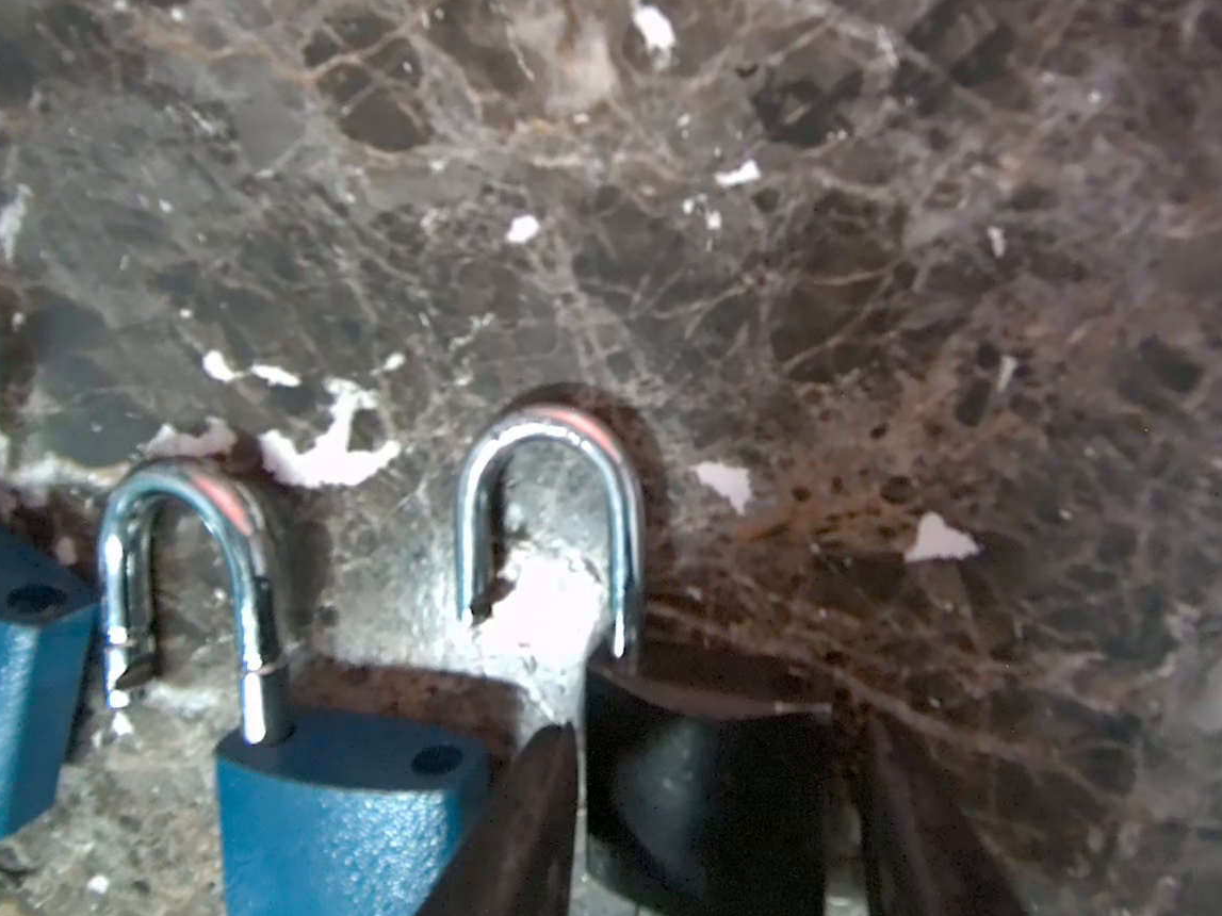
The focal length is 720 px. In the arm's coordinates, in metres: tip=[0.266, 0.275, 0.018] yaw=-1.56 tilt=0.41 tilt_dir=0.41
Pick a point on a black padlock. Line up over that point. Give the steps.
Black padlock: pixel (705, 807)
Going straight down, the gripper lands at: (704, 763)
Offset right in the picture ~ 0.001 m
Offset up in the picture ~ 0.001 m
Picture right, in the arm's axes = (cos(yaw), sin(yaw)) = (cos(-1.56), sin(-1.56)) = (0.011, -1.000)
Picture up, in the arm's axes = (-sin(yaw), cos(yaw)) = (1.000, 0.011)
Move = offset right * picture right + offset up * picture up = 0.001 * (0.011, -1.000) + 0.001 * (1.000, 0.011) = (0.001, -0.001) m
New position = tip + move = (0.266, 0.275) + (0.001, -0.001) = (0.267, 0.274) m
Length of the move = sqrt(0.001**2 + (-0.001)**2) = 0.001 m
Lined up to begin with (within 0.02 m)? 0.001 < 0.02, so yes
